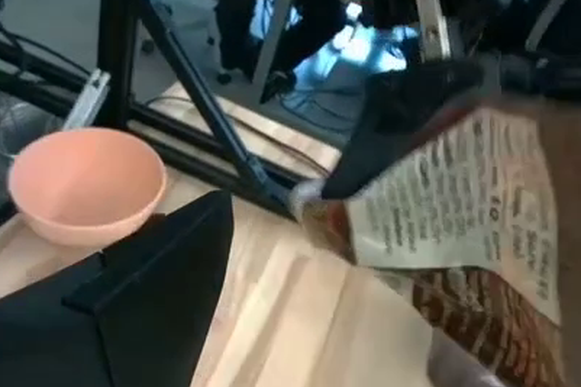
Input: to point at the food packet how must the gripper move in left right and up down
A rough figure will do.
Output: Right: 0.02 metres and down: 0.00 metres
